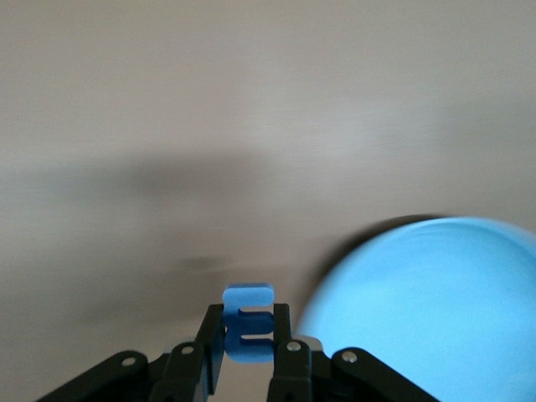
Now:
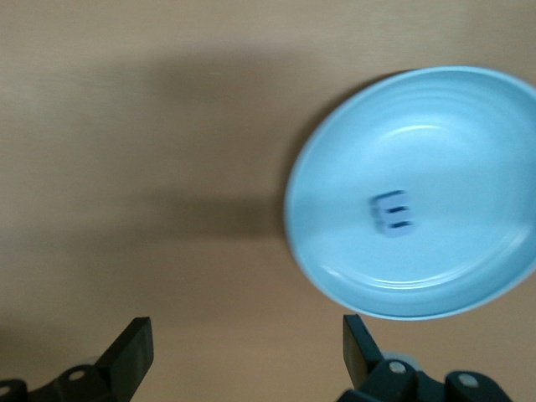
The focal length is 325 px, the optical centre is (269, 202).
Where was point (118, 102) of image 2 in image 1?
[112, 258]
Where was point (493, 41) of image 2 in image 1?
[471, 190]
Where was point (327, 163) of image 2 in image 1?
[335, 311]
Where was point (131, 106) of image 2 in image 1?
[126, 262]
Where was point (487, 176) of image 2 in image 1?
[490, 310]
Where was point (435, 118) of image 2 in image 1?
[433, 259]
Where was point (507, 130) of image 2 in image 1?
[501, 267]
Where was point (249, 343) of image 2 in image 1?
out of view
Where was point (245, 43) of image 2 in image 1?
[247, 199]
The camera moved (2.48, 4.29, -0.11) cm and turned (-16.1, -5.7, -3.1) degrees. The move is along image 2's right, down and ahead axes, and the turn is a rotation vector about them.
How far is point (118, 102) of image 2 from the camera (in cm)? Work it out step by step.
Same point in image 1: (112, 258)
Lens distortion: small
Without the rotation = (112, 258) rotated by (16.1, 5.7, 3.1) degrees = (151, 158)
Disparity in y = 158 − 102 = 56 px
Pixels from centre = 158 − 202 = -44 px
Depth = (focal length × move down − pixels from centre × move ahead) / disparity = (325 × 4.29 − (-44) × (-0.11)) / 56 = (1394.25 − 4.84) / 56 = 1389.41 / 56 = 24.8 cm
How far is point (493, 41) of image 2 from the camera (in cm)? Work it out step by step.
Same point in image 1: (471, 190)
Lens distortion: small
Without the rotation = (471, 190) rotated by (16.1, 5.7, 3.1) degrees = (534, 104)
Disparity in y = 104 − 41 = 63 px
Pixels from centre = 104 − 202 = -98 px
Depth = (focal length × move down − pixels from centre × move ahead) / disparity = (325 × 4.29 − (-98) × (-0.11)) / 63 = (1394.25 − 10.78) / 63 = 1383.47 / 63 = 22.0 cm
